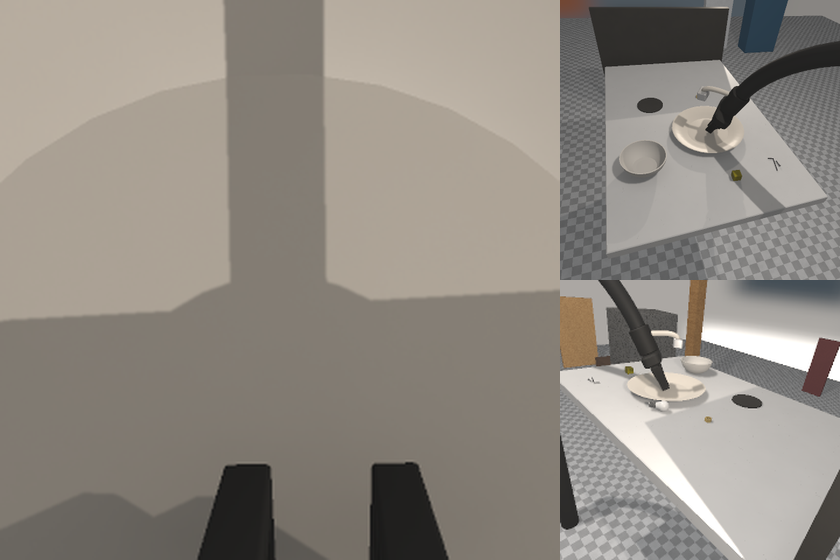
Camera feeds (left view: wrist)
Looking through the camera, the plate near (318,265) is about 13 cm away.
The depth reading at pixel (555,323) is 13 cm.
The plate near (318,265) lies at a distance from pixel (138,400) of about 4 cm.
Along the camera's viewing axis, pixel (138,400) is 12 cm out.
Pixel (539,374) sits 13 cm from the camera.
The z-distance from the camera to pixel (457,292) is 13 cm.
